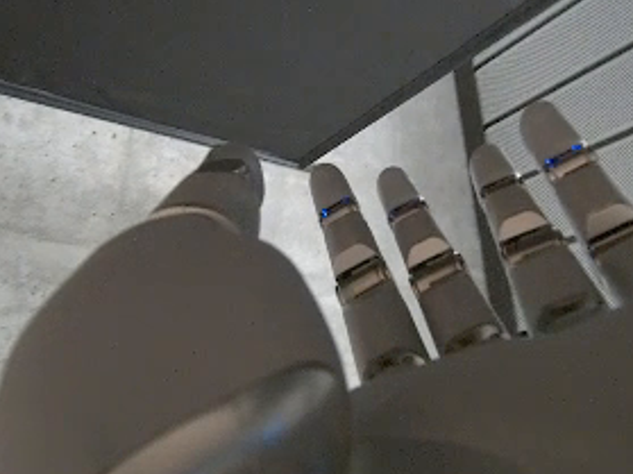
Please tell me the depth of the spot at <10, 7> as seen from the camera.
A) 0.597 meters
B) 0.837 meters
A) 0.597 meters
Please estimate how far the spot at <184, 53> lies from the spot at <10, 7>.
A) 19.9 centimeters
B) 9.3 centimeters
A) 19.9 centimeters
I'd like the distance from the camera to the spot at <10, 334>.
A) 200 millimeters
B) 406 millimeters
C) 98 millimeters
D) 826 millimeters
D) 826 millimeters
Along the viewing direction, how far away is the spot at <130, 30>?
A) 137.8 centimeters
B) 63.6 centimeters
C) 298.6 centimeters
B) 63.6 centimeters
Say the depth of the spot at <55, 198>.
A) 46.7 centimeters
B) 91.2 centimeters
B) 91.2 centimeters
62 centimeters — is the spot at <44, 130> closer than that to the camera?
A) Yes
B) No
B) No
